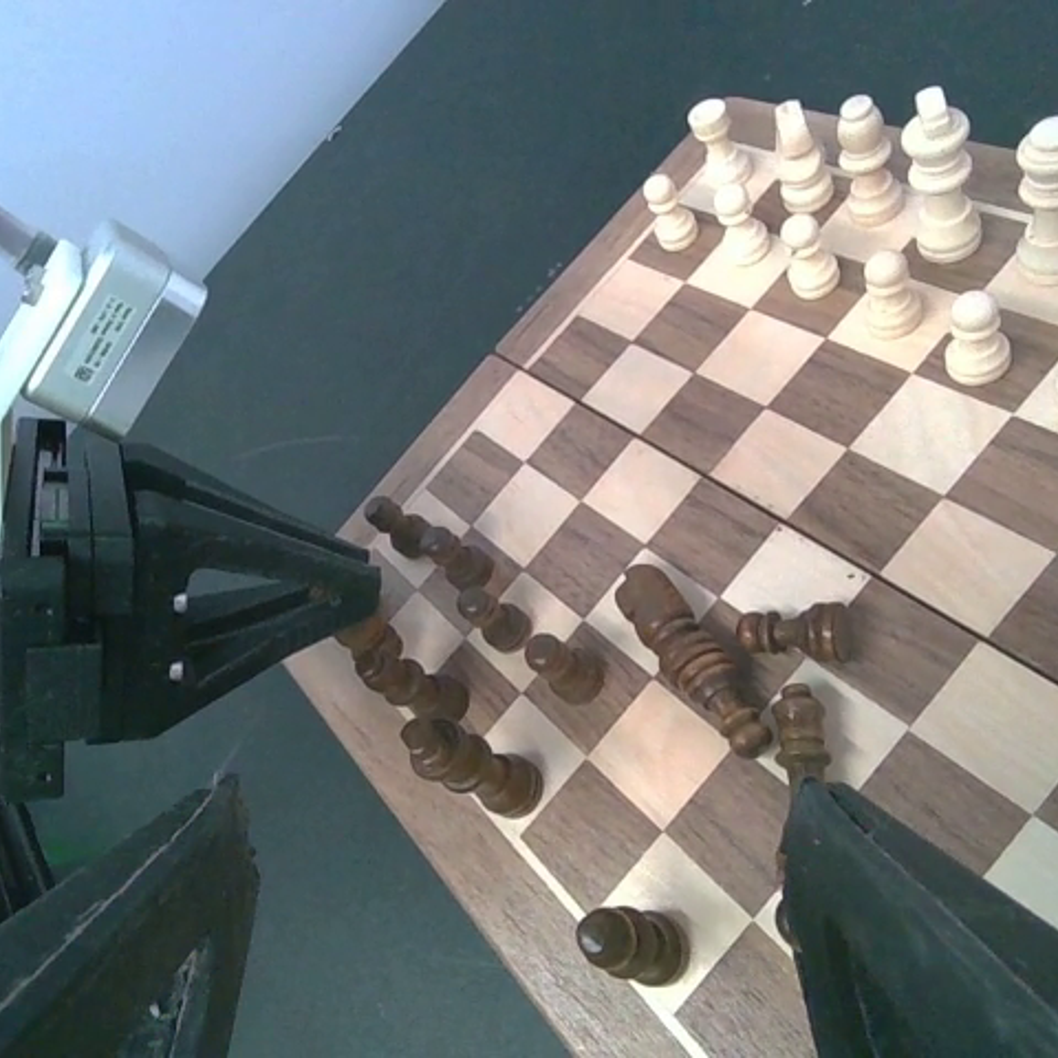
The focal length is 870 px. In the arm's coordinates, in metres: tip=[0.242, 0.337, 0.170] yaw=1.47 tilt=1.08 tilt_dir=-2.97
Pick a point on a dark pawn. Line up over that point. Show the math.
Dark pawn: pixel (638, 946)
Going straight down, the gripper lands at: (789, 957)
Error right in the image ≈ -0.026 m
Error up in the image ≈ 0.000 m
Image right, in the arm's axes = (cos(yaw), sin(yaw)) = (cos(1.47), sin(1.47)) = (0.101, 0.995)
Image up, in the arm's axes = (-sin(yaw), cos(yaw)) = (-0.995, 0.101)
Move = error right × image right + error up × image up = -0.026 × (0.101, 0.995) + 0.000 × (-0.995, 0.101) = (-0.003, -0.026) m
New position = tip + move = (0.242, 0.337) + (-0.003, -0.026) = (0.239, 0.311) m
Length of the move = √((-0.003)² + (-0.026)²) = 0.026 m
Lined up before the move (within 0.02 m)? 0.026 ≥ 0.02, so no
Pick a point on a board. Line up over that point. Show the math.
Board: pixel (691, 419)
Going straight down, the gripper lands at: (789, 957)
Error right in the image ≈ -0.003 m
Error up in the image ≈ 0.159 m
Image right, in the arm's axes = (cos(yaw), sin(yaw)) = (cos(1.47), sin(1.47)) = (0.101, 0.995)
Image up, in the arm's axes = (-sin(yaw), cos(yaw)) = (-0.995, 0.101)
Move = error right × image right + error up × image up = -0.003 × (0.101, 0.995) + 0.159 × (-0.995, 0.101) = (-0.159, 0.013) m
New position = tip + move = (0.242, 0.337) + (-0.159, 0.013) = (0.083, 0.350) m
Length of the move = √((-0.159)² + 0.013²) = 0.160 m
Lined up before the move (within 0.02 m)? 0.160 ≥ 0.02, so no
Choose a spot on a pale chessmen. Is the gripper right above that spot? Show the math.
Pale chessmen: pixel (935, 133)
Going straight down, the gripper lands at: (789, 957)
Error right in the image ≈ 0.083 m
Error up in the image ≈ 0.188 m
Image right, in the arm's axes = (cos(yaw), sin(yaw)) = (cos(1.47), sin(1.47)) = (0.101, 0.995)
Image up, in the arm's axes = (-sin(yaw), cos(yaw)) = (-0.995, 0.101)
Move = error right × image right + error up × image up = 0.083 × (0.101, 0.995) + 0.188 × (-0.995, 0.101) = (-0.179, 0.102) m
New position = tip + move = (0.242, 0.337) + (-0.179, 0.102) = (0.063, 0.439) m
Length of the move = √((-0.179)² + 0.102²) = 0.206 m
Lined up (within 0.02 m)? 0.206 ≥ 0.02, so no
